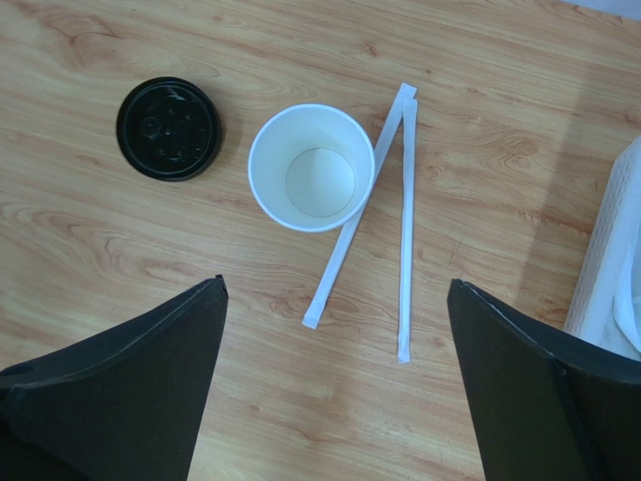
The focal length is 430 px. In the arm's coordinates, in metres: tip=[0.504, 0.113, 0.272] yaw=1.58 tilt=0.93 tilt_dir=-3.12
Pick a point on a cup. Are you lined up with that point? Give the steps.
Cup: at (317, 178)
Where the gripper would land if lowered vertically: (343, 271)
Offset right in the picture ≈ -0.023 m
Offset up in the picture ≈ 0.082 m
Picture right, in the arm's axes = (cos(yaw), sin(yaw)) = (cos(1.58), sin(1.58)) = (-0.009, 1.000)
Picture up, in the arm's axes = (-sin(yaw), cos(yaw)) = (-1.000, -0.009)
Move = offset right × picture right + offset up × picture up = -0.023 × (-0.009, 1.000) + 0.082 × (-1.000, -0.009) = (-0.082, -0.024) m
Goal = tip + move = (0.504, 0.113) + (-0.082, -0.024) = (0.422, 0.089) m
Distance to move = √((-0.082)² + (-0.024)²) = 0.085 m
Lined up (within 0.02 m)? 0.085 ≥ 0.02, so no
